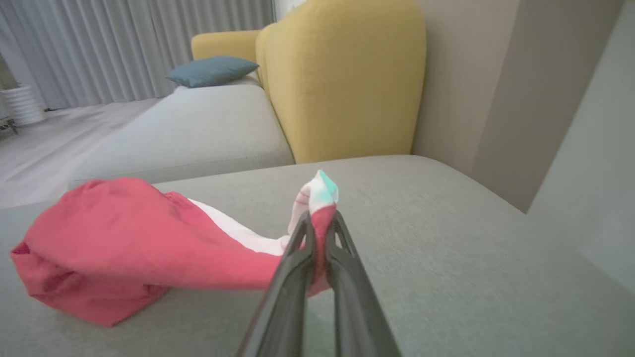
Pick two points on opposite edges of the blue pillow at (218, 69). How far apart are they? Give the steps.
Physical size ≈ 56.7 cm
Edge pixels: (170, 79), (255, 63)
Size in the image = √((255 - 170)² + (79 - 63)²) = 86 px
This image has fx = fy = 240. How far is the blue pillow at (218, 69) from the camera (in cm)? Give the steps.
Depth = focal length · physical size / size in the image = 240 · 56.7 / 86 = 158.2 cm
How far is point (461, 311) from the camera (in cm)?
21.5
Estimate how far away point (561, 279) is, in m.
0.241
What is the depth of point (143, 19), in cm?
275.5
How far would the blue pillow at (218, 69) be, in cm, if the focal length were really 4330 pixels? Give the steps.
Depth = focal length · physical size / size in the image = 4330 · 56.7 / 86 = 2854.8 cm
